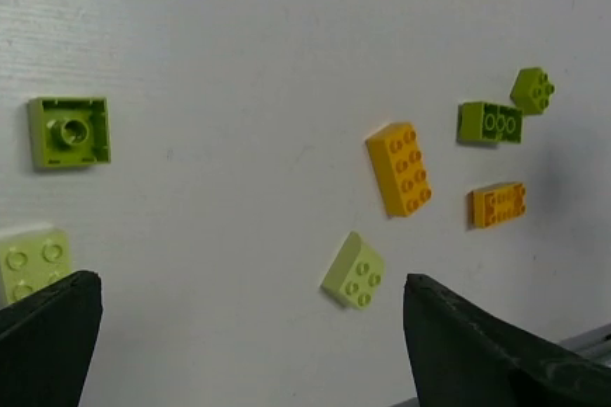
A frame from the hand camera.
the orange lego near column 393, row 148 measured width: 3.5 centimetres
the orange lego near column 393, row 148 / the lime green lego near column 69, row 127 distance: 22.3 centimetres
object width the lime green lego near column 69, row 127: 3.5 centimetres
